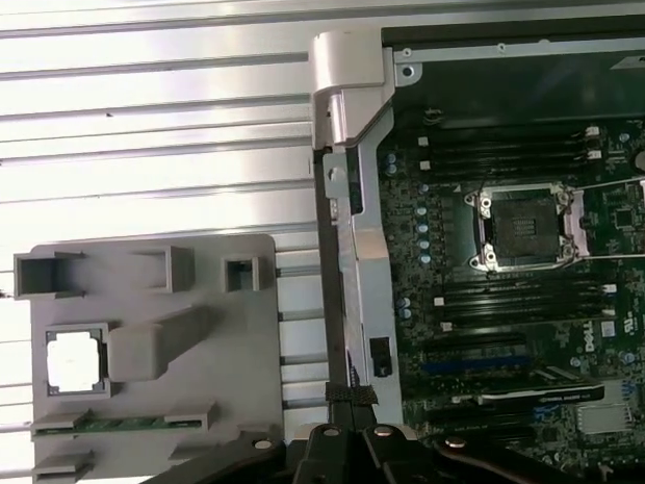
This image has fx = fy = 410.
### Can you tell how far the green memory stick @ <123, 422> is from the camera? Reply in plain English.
13.8 in from the camera.

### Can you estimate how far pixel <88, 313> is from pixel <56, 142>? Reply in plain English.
6.3 in or so.

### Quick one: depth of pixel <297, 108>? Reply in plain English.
Looks like 15.1 in.

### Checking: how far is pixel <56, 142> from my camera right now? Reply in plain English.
Looks like 14.9 in.

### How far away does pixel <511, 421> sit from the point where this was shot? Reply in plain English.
About 13.8 in from the camera.

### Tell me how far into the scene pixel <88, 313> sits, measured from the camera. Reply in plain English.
Looks like 14.3 in.

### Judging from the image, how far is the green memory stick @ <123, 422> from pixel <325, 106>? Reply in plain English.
About 12.2 in, straight-line.

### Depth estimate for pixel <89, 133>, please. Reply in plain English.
About 14.9 in.

